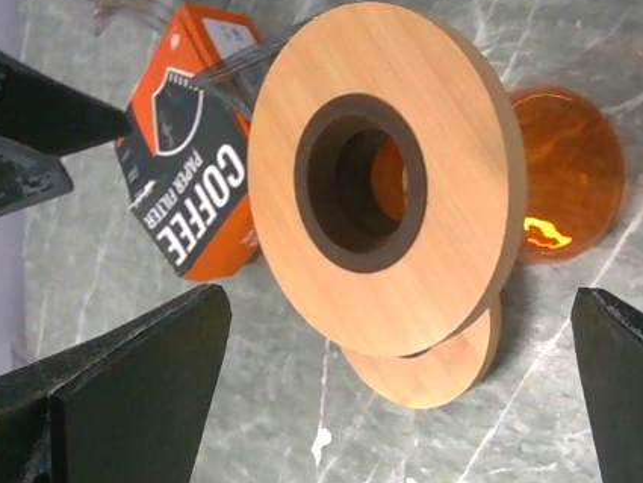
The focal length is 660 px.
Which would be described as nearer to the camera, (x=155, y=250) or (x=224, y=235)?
(x=224, y=235)

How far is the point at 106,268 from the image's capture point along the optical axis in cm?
68.5

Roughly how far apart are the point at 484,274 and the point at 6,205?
0.641 ft

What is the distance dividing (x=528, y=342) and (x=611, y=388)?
241 millimetres

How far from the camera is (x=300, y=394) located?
0.491 m

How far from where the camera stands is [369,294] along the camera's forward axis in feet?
0.747

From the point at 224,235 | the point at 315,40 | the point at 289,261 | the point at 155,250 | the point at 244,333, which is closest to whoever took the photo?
the point at 315,40

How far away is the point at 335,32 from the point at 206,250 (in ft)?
0.864

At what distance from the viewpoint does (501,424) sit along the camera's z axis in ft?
1.198

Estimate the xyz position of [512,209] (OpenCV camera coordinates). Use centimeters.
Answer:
(5.6, -0.9, 18.5)

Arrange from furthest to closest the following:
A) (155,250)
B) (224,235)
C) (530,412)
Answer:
(155,250)
(224,235)
(530,412)

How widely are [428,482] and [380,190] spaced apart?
0.238 metres

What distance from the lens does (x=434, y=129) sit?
0.652 ft

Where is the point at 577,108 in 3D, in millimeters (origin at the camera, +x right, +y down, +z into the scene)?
(125, -65, 304)

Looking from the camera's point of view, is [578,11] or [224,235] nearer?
[578,11]

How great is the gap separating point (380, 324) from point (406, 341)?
0.012 metres

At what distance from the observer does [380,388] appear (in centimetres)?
39.4

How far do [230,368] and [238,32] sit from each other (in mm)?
263

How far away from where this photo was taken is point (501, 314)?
1.112 ft

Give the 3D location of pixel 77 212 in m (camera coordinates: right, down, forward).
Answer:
(-0.243, -0.030, 0.713)

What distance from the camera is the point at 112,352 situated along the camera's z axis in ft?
0.352

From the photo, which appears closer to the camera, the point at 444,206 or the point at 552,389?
the point at 444,206

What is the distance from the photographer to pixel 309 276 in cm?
25.0
